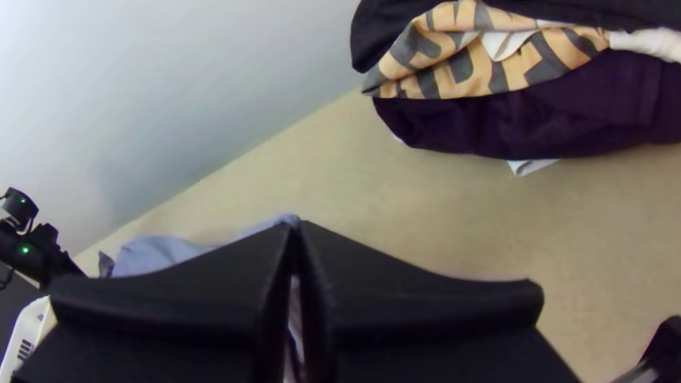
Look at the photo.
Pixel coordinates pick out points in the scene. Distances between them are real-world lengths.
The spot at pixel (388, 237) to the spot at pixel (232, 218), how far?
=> Best guess: 0.235 m.
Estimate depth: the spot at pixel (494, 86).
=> Close to 0.241 m.
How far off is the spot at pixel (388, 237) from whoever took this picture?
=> About 0.303 m from the camera.
